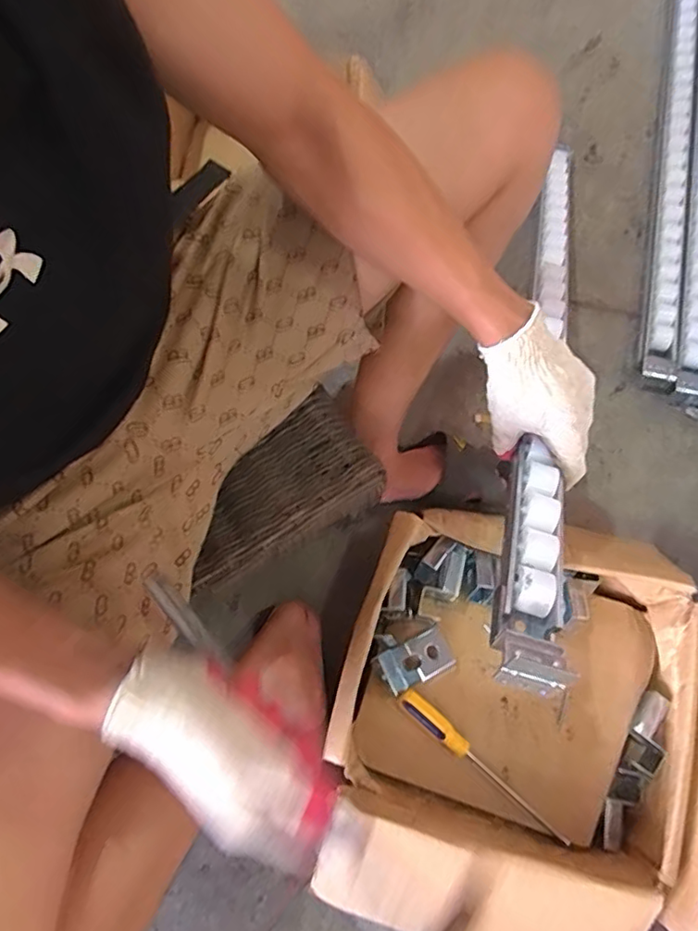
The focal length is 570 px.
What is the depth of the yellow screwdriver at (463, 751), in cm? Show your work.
Edge pixels: (402, 692), (569, 846)
Real span across the view ≈ 23.8 cm
Span in pixels = √((569 - 402)² + (846 - 692)²) = 227 px
Distance = focal length · real span / span in pixels = 570 · 23.8 / 227 = 59.8 cm
